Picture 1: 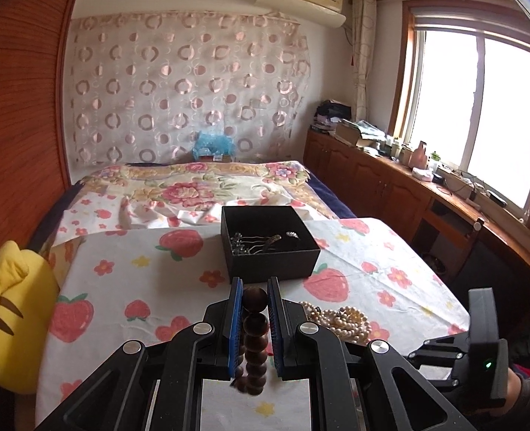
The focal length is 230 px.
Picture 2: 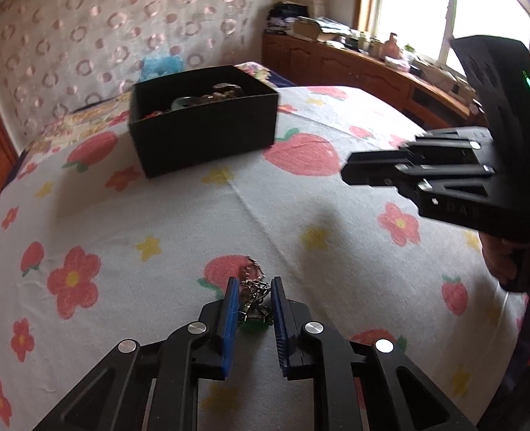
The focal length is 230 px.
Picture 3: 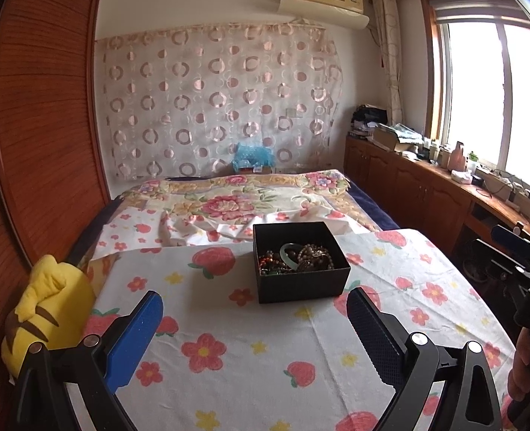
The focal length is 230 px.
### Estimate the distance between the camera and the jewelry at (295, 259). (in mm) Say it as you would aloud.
three hundred sixty-nine millimetres

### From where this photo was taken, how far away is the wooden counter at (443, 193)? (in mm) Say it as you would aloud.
one thousand one hundred thirty-four millimetres

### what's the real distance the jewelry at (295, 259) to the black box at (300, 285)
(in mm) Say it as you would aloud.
seventy-five millimetres

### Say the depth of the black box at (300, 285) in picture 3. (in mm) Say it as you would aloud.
two hundred ninety-eight millimetres

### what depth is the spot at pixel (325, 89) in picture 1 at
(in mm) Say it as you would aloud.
two thousand one hundred thirty-seven millimetres

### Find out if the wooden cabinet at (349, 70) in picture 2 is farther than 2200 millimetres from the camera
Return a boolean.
false

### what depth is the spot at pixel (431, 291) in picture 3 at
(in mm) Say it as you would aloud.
three hundred thirteen millimetres

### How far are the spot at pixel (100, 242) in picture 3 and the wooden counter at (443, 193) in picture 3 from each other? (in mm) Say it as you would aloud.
one thousand eight hundred twenty-two millimetres

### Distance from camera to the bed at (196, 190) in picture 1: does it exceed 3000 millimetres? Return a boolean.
false

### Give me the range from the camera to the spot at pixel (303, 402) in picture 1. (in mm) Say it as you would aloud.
one hundred seventy-nine millimetres

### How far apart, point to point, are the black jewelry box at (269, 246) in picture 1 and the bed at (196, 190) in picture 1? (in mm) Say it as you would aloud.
nine hundred thirty millimetres

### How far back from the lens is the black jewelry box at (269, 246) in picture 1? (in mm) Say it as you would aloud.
three hundred sixty millimetres

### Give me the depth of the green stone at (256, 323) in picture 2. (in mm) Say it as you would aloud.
one hundred sixteen millimetres

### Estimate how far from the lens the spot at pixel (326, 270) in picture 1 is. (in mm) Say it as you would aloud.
three hundred sixty-eight millimetres

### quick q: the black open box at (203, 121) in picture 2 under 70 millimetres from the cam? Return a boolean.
false

